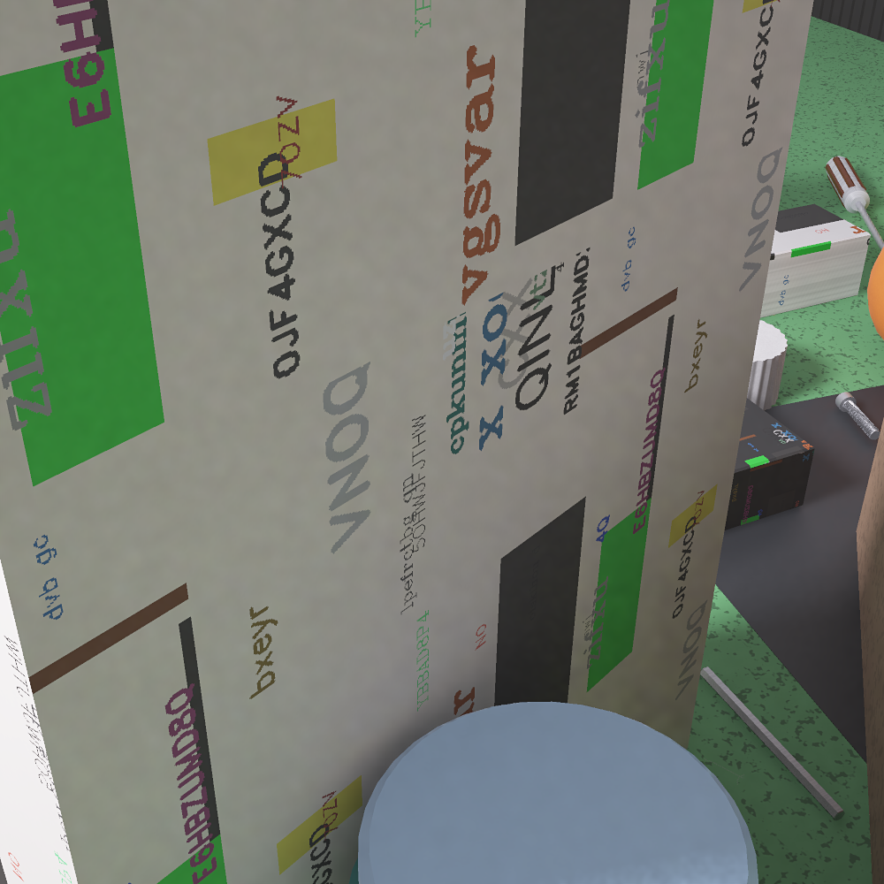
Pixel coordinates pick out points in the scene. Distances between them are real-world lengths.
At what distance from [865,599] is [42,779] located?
1.056 ft

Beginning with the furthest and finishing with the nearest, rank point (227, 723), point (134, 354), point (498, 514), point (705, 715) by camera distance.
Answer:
point (705, 715) → point (498, 514) → point (227, 723) → point (134, 354)

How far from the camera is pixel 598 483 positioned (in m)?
0.264

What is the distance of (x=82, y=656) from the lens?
0.166 m

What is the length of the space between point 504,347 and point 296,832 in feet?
0.314

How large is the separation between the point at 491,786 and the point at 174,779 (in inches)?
2.42

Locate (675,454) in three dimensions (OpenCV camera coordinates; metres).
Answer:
(0.055, 0.003, 0.290)

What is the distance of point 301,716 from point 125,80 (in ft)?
0.378

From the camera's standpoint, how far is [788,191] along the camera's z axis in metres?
0.764

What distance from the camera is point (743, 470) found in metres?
0.458

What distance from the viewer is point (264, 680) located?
7.85 inches

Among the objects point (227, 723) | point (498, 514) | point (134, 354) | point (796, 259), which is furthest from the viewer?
point (796, 259)

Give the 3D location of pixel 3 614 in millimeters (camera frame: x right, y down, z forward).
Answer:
(-56, 22, 157)

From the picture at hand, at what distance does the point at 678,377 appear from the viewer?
27.5 centimetres

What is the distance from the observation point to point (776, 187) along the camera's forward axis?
0.277 meters

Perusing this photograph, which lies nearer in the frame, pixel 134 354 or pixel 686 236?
pixel 134 354

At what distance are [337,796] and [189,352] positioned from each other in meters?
0.106

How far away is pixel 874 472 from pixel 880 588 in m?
0.063

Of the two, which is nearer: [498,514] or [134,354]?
[134,354]

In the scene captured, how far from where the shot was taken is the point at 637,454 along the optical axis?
10.78 inches

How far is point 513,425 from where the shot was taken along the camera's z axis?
22.9cm

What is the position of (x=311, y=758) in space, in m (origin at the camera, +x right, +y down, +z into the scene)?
(-0.023, 0.056, 0.219)
